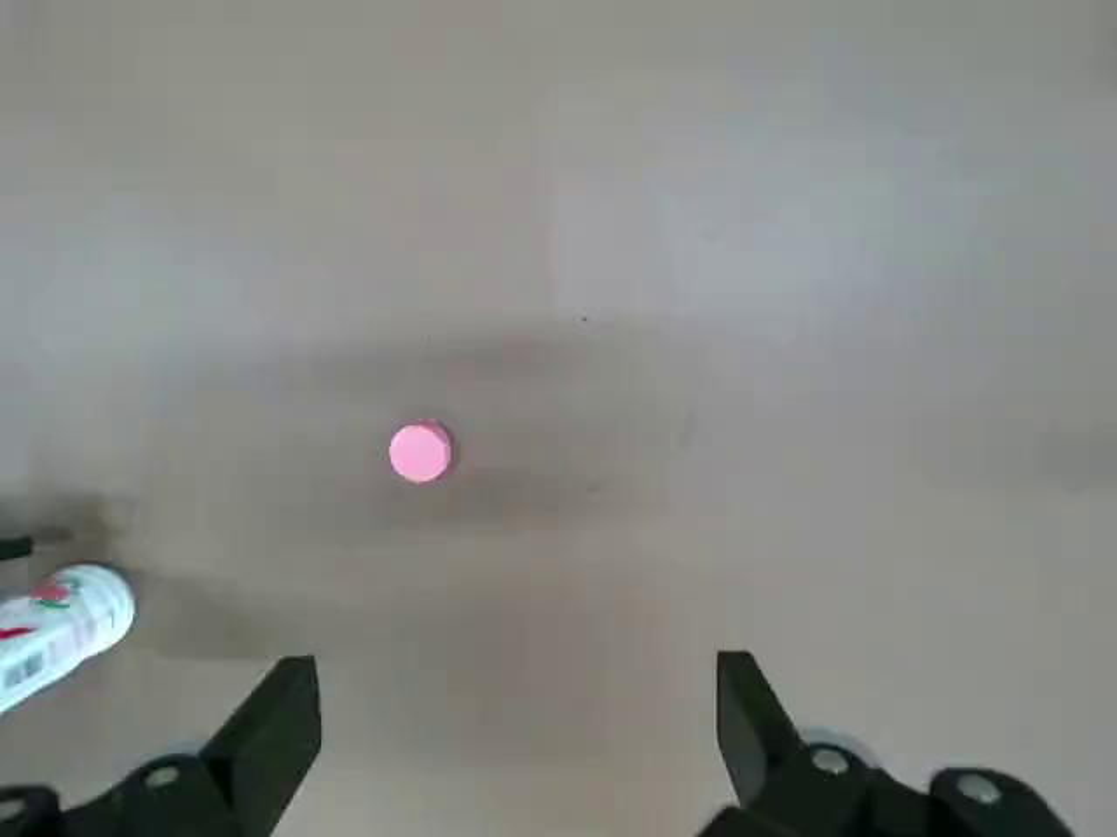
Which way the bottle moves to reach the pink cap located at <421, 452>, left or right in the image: right.
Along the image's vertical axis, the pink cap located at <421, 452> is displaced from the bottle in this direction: up.
